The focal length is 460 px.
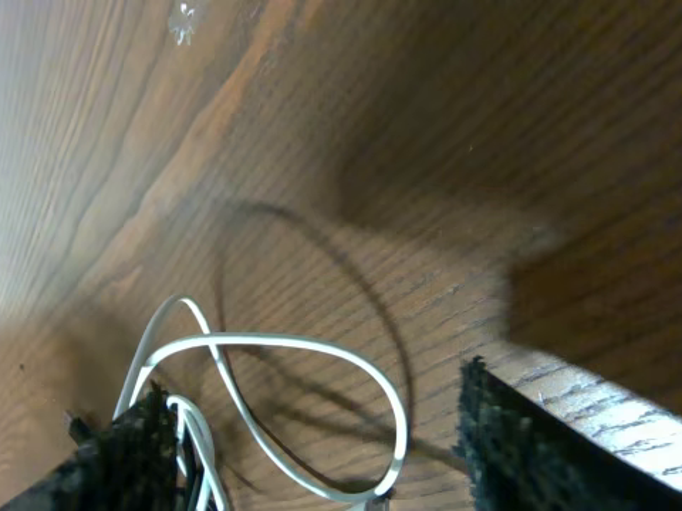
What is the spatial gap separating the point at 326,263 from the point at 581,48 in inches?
3.24

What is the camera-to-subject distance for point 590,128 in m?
0.092

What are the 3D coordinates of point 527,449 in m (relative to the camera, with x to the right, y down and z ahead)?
(0.027, 0.028, 0.070)

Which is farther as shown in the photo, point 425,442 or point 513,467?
point 425,442

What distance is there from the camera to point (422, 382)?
0.426 feet

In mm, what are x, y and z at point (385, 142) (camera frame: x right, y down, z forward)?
(11, -29, 119)

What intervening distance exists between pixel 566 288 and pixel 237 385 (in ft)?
0.429

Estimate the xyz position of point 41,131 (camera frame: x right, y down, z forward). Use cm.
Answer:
(-17.0, -7.1, 24.7)

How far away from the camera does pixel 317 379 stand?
0.510 feet

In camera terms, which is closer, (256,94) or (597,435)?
(597,435)

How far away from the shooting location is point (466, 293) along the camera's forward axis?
11.6cm

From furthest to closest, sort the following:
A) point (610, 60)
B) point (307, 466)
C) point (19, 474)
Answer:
point (19, 474)
point (307, 466)
point (610, 60)

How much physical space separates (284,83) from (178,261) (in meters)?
0.094

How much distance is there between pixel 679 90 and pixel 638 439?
69 millimetres

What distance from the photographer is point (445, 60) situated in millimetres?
105

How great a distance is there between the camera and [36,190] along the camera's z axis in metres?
0.271

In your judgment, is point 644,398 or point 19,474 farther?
point 19,474

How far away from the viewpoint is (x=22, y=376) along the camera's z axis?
0.393 meters

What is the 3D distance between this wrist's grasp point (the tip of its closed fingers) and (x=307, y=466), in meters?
0.087

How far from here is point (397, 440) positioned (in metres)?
0.139

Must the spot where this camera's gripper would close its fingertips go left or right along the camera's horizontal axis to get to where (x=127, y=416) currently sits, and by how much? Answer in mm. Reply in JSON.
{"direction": "left", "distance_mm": 29}

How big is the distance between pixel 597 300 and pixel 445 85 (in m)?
0.056

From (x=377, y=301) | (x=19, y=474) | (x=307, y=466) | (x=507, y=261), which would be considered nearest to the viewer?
(x=507, y=261)

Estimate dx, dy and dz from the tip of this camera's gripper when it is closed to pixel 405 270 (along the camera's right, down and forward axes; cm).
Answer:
(2.5, -3.0, 3.0)

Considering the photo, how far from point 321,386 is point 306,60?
0.335 ft

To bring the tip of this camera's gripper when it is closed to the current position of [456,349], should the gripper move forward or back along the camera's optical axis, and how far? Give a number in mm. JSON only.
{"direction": "forward", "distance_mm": 26}

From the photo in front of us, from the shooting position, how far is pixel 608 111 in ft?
0.294
